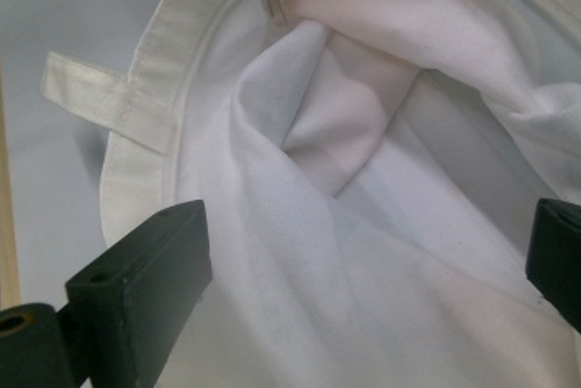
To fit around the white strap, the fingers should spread 1.0 inches.
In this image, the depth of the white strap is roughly 6.4 inches.
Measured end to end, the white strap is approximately 2.6 inches.
